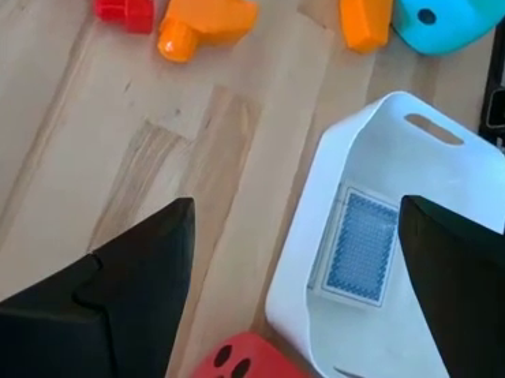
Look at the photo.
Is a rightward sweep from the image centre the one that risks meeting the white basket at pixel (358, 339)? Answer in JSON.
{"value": "yes"}

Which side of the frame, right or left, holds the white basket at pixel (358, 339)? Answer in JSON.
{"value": "right"}

